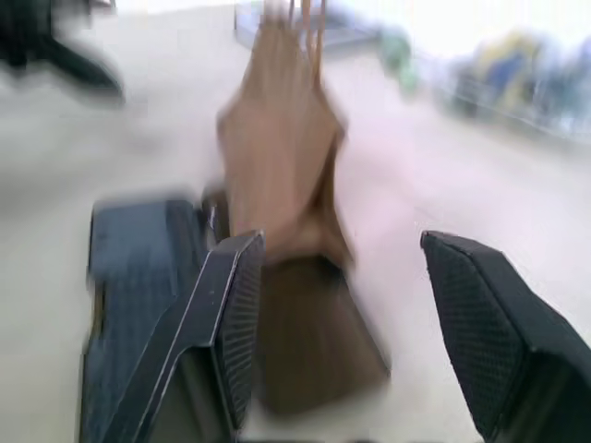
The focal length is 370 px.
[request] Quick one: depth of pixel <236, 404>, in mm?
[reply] 69 mm
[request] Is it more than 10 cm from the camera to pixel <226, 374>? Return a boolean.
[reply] false
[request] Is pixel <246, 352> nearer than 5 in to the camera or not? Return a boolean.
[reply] true
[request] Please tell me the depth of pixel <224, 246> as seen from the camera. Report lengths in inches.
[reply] 3.2 in
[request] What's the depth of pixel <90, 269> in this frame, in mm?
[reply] 255 mm
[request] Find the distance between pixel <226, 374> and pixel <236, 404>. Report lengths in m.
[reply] 0.010 m
